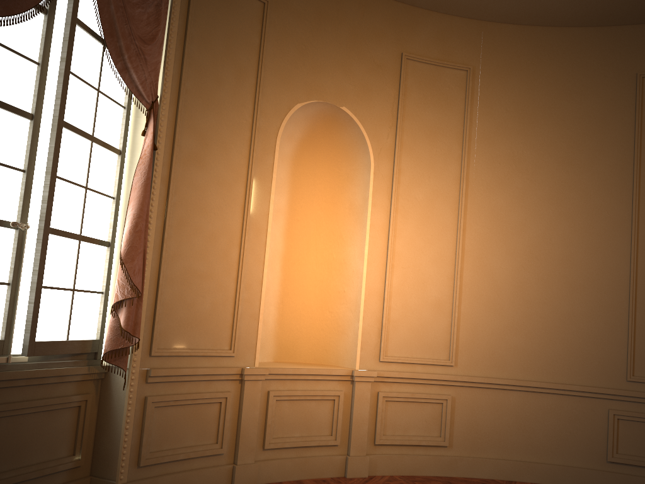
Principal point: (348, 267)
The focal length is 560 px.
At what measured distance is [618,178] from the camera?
5124 millimetres

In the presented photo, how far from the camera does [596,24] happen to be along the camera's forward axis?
17.3 feet

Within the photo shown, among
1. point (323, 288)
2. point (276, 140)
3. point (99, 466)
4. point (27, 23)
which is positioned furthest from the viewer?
point (323, 288)

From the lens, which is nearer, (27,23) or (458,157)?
(27,23)

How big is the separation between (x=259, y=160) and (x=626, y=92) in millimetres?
3468

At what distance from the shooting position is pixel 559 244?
5167mm

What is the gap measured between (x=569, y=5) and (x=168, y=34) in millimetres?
3527

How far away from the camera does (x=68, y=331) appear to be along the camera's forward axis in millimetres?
3353

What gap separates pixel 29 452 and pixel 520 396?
387 cm

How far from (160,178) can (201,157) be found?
38 cm

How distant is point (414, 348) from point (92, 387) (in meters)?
2.64

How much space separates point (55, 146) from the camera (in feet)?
10.3

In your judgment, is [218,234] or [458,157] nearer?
[218,234]

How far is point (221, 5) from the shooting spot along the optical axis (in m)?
4.13

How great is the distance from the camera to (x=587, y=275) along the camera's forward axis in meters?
5.10

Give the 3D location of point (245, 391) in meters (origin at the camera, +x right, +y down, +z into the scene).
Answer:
(-0.77, 0.93, 4.20)

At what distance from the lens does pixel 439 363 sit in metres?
5.01

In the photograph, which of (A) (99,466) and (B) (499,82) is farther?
(B) (499,82)

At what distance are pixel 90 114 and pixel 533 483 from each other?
4.57 meters

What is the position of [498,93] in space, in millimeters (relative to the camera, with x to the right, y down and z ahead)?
(1431, -1659, 5321)

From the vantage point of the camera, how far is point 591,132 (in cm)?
522

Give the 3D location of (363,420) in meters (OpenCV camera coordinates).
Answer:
(0.13, 1.29, 4.75)

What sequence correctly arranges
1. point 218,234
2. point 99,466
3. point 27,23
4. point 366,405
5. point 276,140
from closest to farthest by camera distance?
point 27,23 → point 99,466 → point 218,234 → point 276,140 → point 366,405
